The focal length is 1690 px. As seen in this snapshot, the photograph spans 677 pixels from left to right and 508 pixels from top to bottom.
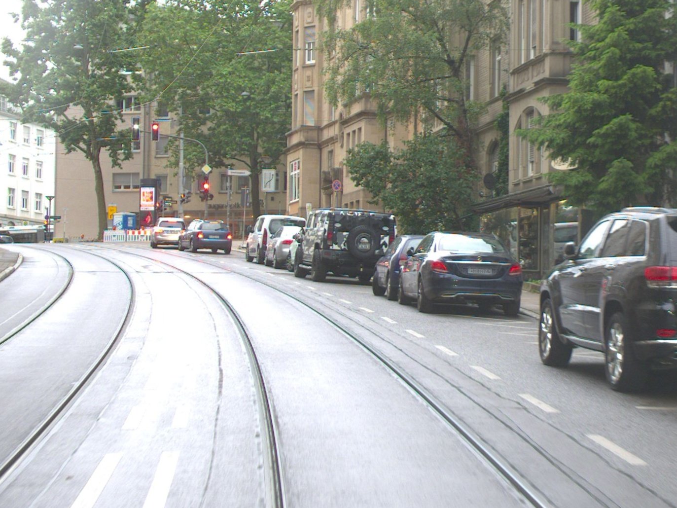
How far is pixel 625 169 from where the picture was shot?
37483 mm

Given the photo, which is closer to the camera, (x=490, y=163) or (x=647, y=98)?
(x=647, y=98)

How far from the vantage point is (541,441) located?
1231cm

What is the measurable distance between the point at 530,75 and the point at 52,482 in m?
40.7

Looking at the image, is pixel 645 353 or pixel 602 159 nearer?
pixel 645 353

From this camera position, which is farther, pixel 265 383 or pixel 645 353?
pixel 265 383

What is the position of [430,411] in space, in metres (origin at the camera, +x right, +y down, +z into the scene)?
(0.78, 1.33, 14.35)

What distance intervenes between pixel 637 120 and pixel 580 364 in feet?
59.8

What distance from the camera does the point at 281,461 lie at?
11061 mm

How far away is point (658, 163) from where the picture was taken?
37.1 meters

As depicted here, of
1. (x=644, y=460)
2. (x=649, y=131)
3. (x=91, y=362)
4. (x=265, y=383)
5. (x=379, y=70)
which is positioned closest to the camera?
(x=644, y=460)

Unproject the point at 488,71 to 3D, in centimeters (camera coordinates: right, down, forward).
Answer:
(528, -637, 5932)

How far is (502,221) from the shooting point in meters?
52.3

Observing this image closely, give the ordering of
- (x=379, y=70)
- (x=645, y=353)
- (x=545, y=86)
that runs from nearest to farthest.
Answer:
1. (x=645, y=353)
2. (x=545, y=86)
3. (x=379, y=70)

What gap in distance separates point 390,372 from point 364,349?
284cm

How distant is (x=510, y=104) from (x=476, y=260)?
2851cm

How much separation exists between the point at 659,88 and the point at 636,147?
1.49m

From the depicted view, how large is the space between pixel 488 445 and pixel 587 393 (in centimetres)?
421

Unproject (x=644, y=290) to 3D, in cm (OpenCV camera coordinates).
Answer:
(282, 33, 1552)

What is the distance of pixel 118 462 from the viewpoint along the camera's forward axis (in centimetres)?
1150

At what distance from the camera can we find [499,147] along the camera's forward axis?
2212 inches

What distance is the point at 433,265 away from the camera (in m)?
29.2

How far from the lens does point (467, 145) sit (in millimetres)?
51333
